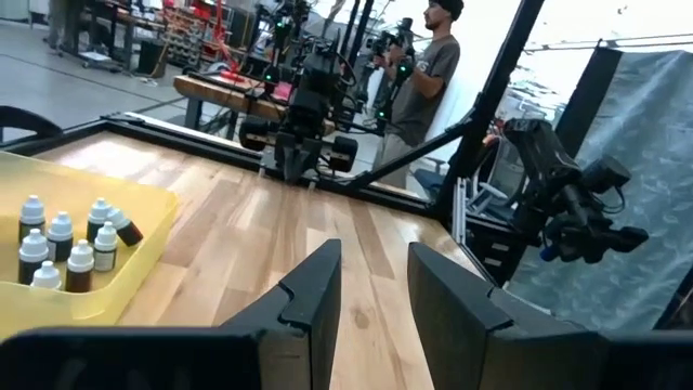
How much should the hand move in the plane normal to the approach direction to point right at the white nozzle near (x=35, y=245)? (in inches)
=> 10.1 inches to the left, 2.8 inches down.
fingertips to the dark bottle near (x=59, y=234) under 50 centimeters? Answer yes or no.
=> Yes.
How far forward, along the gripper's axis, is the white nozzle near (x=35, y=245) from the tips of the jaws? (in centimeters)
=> 14.4 centimeters.
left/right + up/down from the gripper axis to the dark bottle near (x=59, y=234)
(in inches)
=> 10.5 inches to the left, 3.1 inches down.
